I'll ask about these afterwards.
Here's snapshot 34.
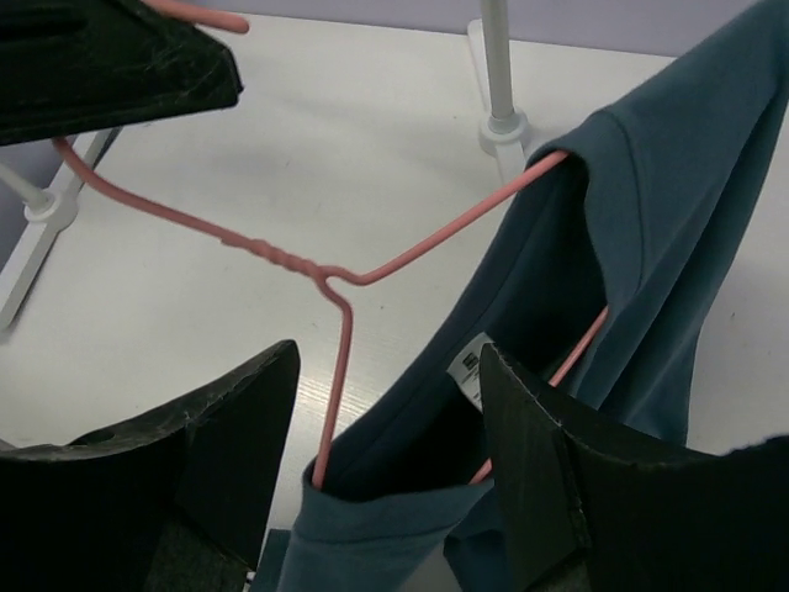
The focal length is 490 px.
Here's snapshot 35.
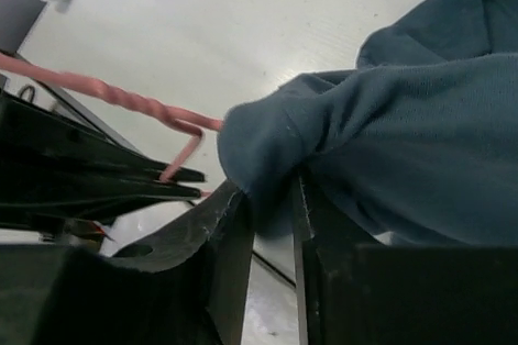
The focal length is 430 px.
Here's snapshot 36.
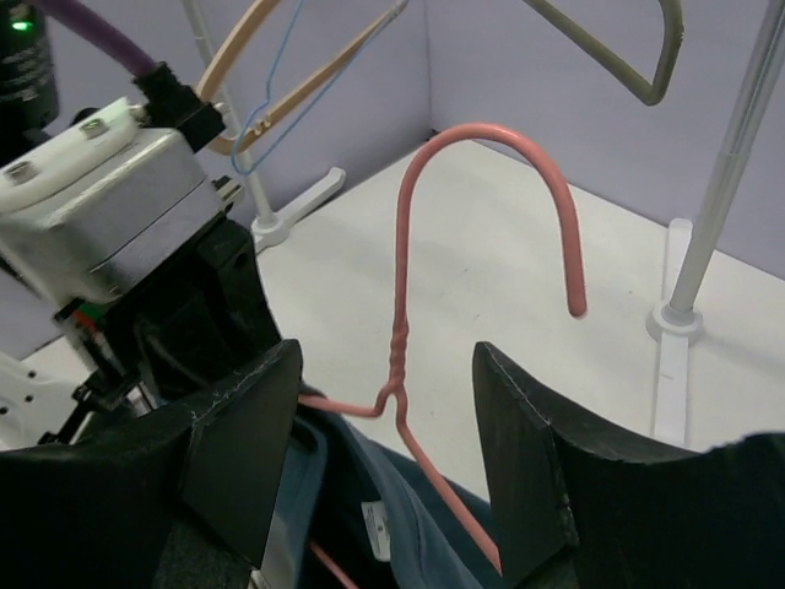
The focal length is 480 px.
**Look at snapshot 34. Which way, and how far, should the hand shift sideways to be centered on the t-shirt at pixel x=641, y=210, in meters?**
right by 0.099 meters

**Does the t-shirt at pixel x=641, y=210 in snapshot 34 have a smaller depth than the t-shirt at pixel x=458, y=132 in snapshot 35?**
no

